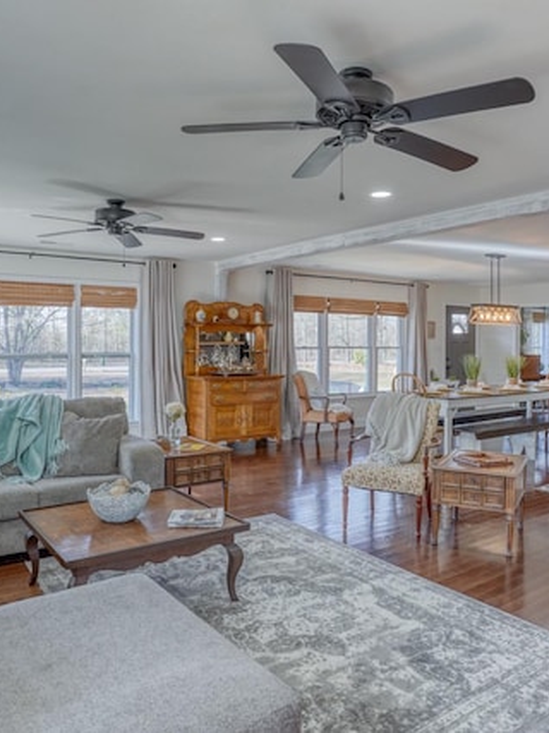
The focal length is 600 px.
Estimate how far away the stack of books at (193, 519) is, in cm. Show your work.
Endpoints: (168, 517), (225, 517)
Actual size ≈ 29.2 cm
Size in the image = 225 - 168 = 57 px
Depth = focal length × actual size / size in the image = 600 × 29.2 / 57 = 307.4 cm
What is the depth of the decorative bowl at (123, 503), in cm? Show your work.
Endpoints: (86, 495), (150, 495)
Actual size ≈ 32.6 cm
Size in the image = 150 - 86 = 64 px
Depth = focal length × actual size / size in the image = 600 × 32.6 / 64 = 305.6 cm
